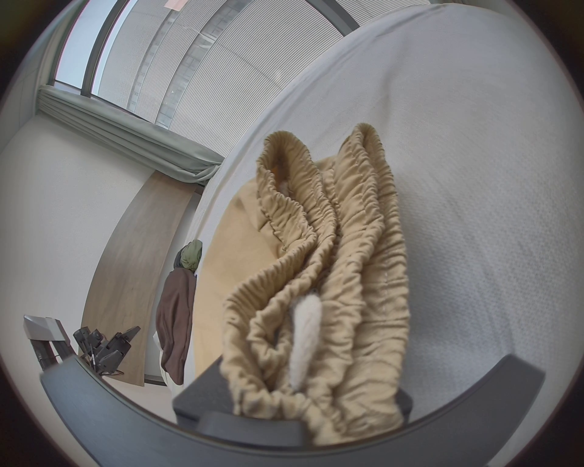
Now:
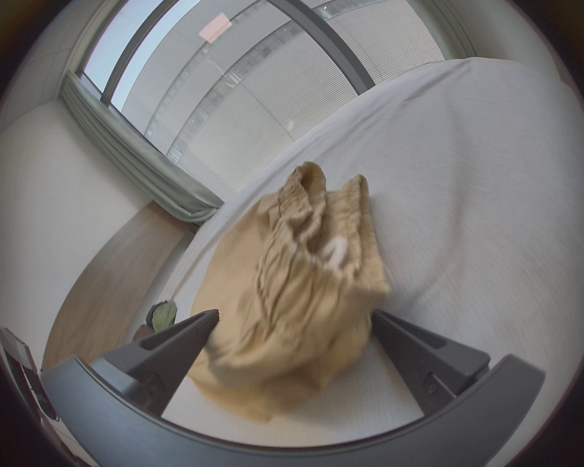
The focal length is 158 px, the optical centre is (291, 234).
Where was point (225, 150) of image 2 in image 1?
[217, 106]
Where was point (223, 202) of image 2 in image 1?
[223, 159]
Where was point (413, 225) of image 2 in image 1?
[362, 97]
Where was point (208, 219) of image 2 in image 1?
[211, 177]
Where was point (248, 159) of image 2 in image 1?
[241, 112]
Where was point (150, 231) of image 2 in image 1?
[160, 198]
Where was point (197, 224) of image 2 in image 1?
[202, 184]
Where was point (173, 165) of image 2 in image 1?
[168, 132]
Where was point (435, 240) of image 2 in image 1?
[372, 98]
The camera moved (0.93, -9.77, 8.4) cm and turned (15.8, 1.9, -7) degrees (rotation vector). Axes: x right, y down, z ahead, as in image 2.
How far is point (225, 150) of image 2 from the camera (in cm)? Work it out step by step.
Match in image 1: (217, 106)
Lens distortion: too large to triangulate
Estimated depth ≈ 100.1 cm
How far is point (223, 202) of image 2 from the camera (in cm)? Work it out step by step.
Match in image 1: (223, 159)
Lens distortion: too large to triangulate
Estimated depth ≈ 120.7 cm
